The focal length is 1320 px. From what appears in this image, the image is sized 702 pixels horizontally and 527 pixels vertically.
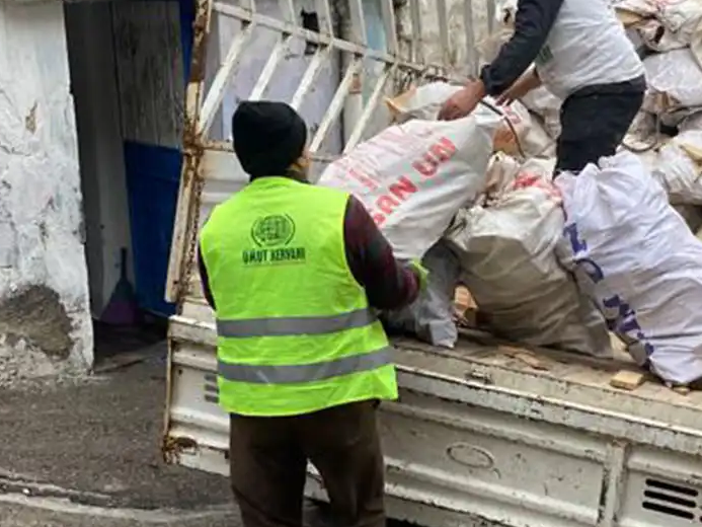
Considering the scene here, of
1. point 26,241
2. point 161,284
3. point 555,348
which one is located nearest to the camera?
point 555,348

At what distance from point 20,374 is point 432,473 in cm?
294

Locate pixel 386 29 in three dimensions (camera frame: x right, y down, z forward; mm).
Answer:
(148, -975, 5541)

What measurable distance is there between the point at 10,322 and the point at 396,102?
202cm

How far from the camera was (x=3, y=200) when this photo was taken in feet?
19.1

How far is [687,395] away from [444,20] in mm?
3341

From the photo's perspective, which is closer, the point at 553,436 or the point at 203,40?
the point at 553,436

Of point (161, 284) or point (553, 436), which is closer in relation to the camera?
point (553, 436)

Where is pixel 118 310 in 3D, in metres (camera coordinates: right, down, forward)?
(-1.31, 0.27, 7.47)

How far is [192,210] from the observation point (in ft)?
13.6

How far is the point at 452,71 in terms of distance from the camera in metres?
6.11

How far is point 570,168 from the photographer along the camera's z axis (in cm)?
488

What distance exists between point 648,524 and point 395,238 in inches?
39.6

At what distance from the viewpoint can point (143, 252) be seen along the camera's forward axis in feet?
24.3

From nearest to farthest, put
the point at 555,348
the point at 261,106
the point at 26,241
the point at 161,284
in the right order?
the point at 261,106 < the point at 555,348 < the point at 26,241 < the point at 161,284

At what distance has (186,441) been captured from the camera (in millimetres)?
3943

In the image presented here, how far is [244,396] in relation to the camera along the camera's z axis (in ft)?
10.9

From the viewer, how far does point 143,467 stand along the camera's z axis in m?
5.05

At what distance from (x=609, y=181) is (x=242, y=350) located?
1165 mm

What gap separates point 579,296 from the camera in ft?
12.7

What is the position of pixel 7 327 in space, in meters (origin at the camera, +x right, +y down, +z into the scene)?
(-1.53, 0.29, 5.92)

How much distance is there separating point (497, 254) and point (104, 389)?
2.86 meters

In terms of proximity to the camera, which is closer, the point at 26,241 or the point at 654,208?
the point at 654,208
